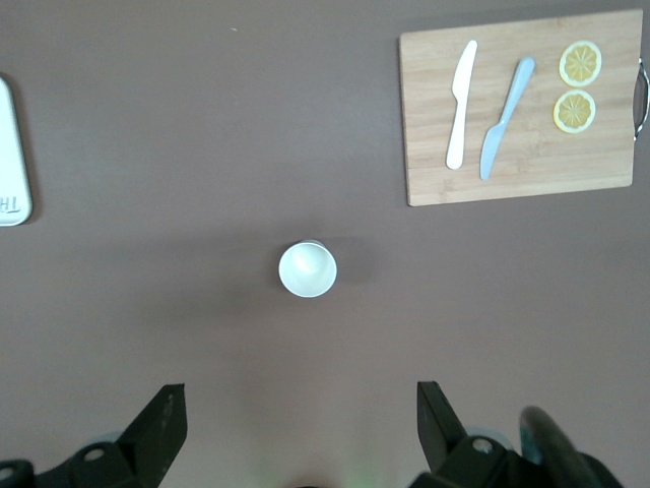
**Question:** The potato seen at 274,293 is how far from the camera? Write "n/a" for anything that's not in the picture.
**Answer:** n/a

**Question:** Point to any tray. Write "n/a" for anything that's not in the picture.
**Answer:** 11,153

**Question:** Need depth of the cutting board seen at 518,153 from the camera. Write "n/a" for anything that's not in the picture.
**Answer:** 0.566m

